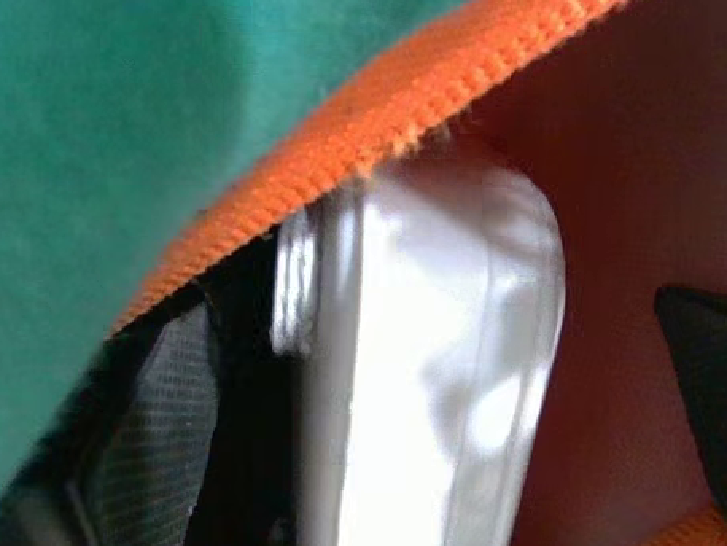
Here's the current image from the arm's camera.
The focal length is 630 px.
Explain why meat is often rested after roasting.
Resting lets the juices redistribute so that less runs out when the meat is cut.

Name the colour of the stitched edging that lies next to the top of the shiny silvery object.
Orange

Estimate the distance from the camera to the spot @ [422, 405]. (Unit: centimeters)
7.2 cm

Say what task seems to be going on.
Possibly reaching for a shiny silvery object

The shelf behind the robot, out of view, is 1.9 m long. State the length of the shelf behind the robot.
1.9 m

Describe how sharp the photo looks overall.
Somewhat blurry

